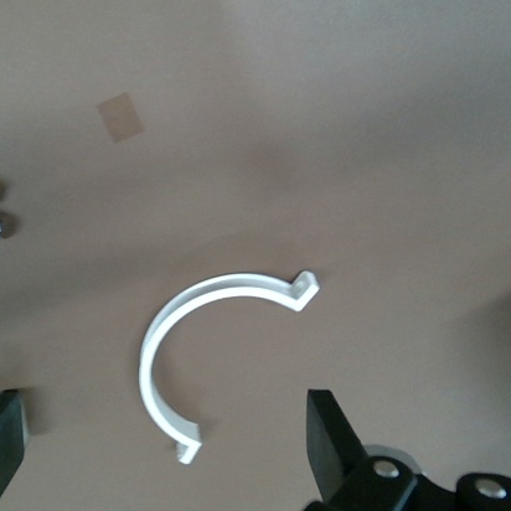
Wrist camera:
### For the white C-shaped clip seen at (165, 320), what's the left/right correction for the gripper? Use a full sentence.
The lateral offset of the white C-shaped clip seen at (165, 320) from the gripper fingertips is 1.5 centimetres to the left.

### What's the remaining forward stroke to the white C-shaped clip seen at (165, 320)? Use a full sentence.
The white C-shaped clip seen at (165, 320) lies ahead of the gripper tips, along the gripper axis, by 21.1 centimetres.

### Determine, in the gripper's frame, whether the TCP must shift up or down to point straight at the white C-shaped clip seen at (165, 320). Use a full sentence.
In the gripper's own frame, the vertical direction toward the white C-shaped clip seen at (165, 320) is down.

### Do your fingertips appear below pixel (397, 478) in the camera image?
No.

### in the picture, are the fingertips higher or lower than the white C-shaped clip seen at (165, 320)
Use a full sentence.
In the picture, the fingertips appear lower than the white C-shaped clip seen at (165, 320).

